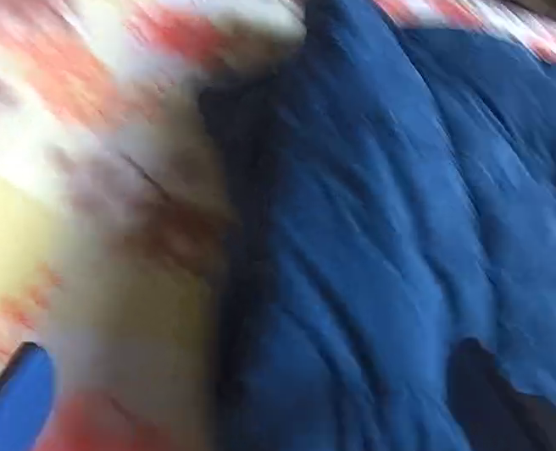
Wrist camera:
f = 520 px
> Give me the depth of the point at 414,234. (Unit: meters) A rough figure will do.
about 0.18 m
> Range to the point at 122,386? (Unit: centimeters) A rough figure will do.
about 16 cm
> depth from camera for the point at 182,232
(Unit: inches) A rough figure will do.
about 9 in
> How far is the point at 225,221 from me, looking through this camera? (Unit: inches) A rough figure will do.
about 9 in
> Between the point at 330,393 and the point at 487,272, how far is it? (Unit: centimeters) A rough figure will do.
about 8 cm
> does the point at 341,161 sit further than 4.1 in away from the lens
yes
